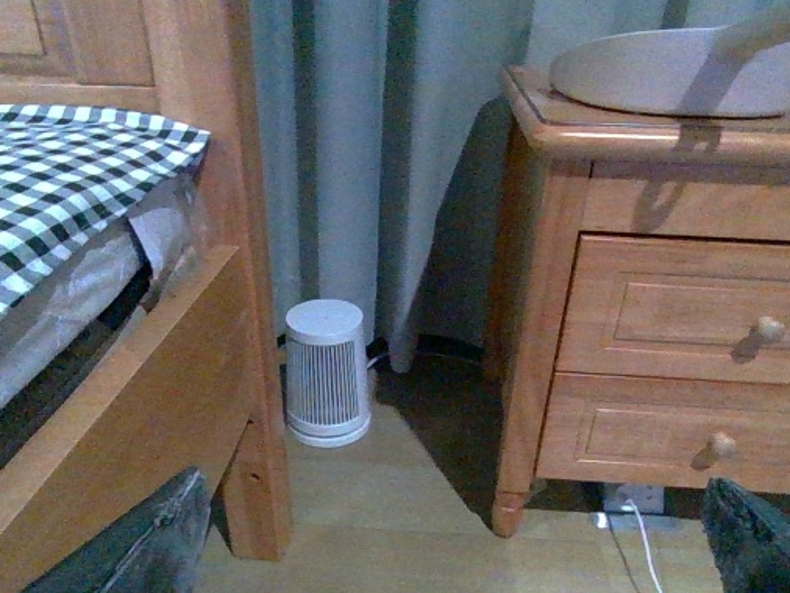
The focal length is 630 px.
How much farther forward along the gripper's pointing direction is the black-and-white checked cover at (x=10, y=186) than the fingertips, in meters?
Roughly 0.248 meters.
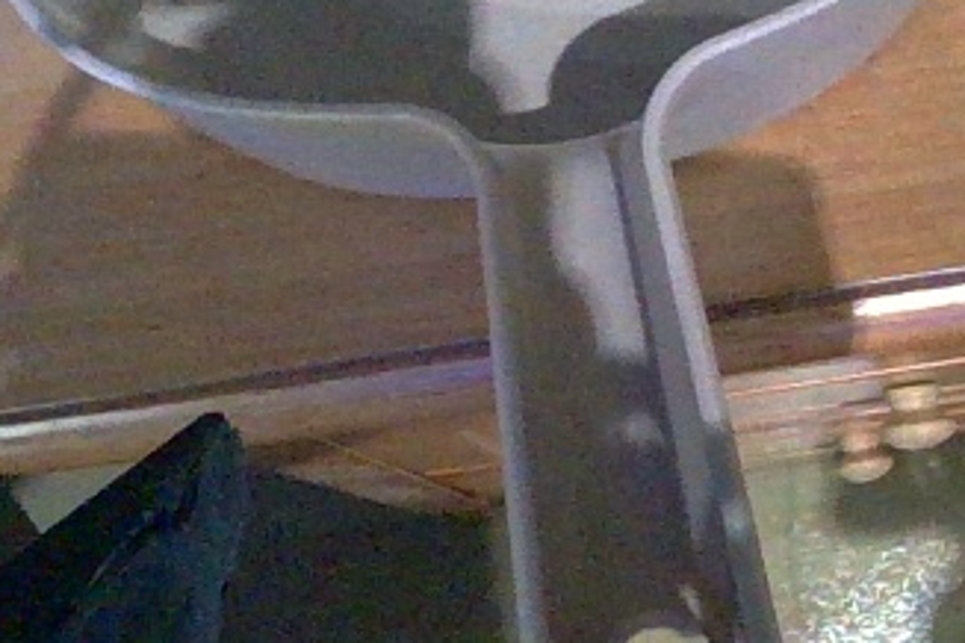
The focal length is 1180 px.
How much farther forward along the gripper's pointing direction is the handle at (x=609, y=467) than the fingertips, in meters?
Roughly 0.049 meters.
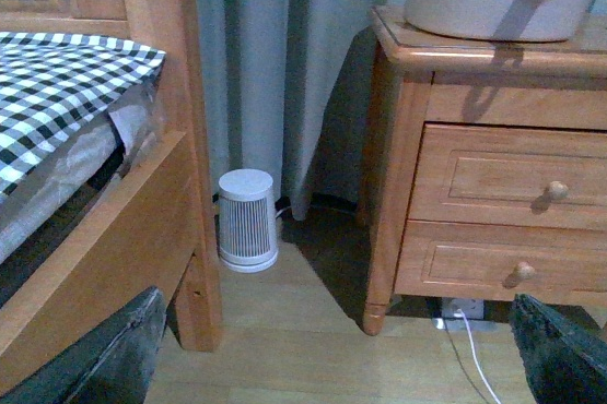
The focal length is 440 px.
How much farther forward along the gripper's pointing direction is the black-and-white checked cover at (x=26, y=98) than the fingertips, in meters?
Roughly 0.233 meters.
